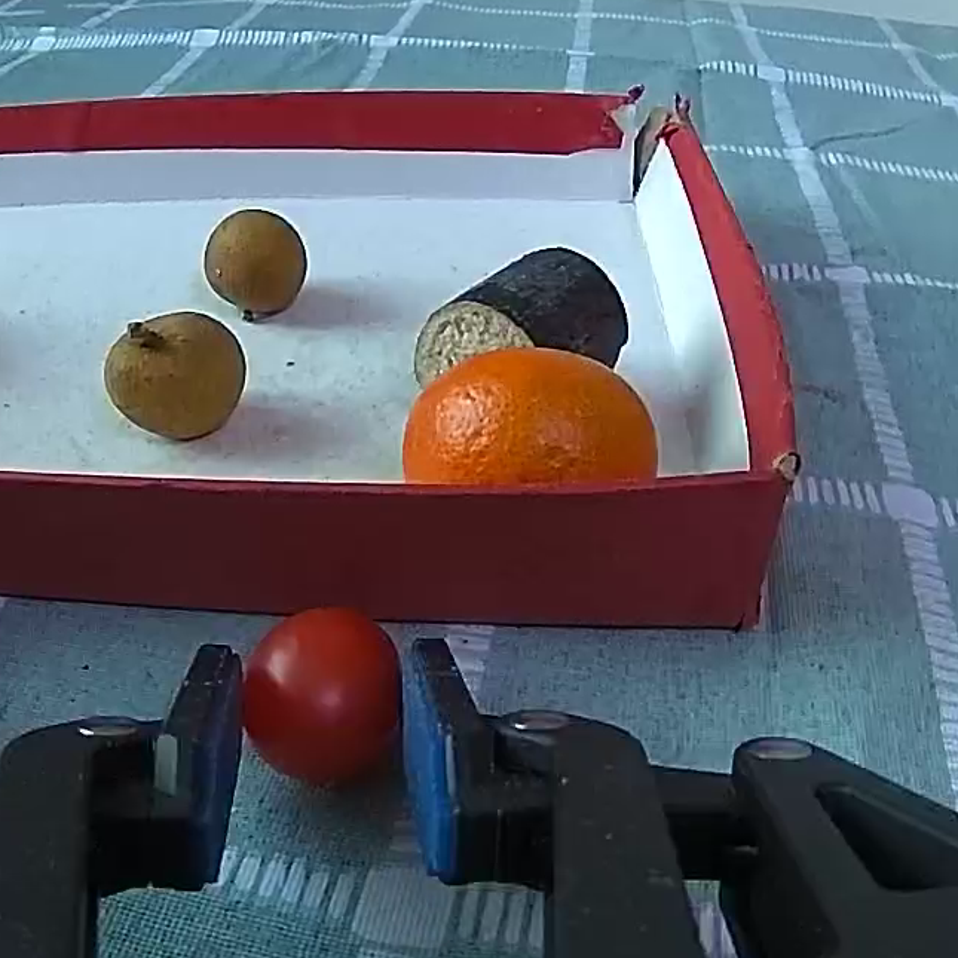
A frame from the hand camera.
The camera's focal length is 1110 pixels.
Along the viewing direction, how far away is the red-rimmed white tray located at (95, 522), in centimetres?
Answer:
about 18.3 cm
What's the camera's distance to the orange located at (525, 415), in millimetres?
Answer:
about 185 mm
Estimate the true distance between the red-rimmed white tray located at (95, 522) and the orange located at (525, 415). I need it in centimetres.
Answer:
about 7.4 cm
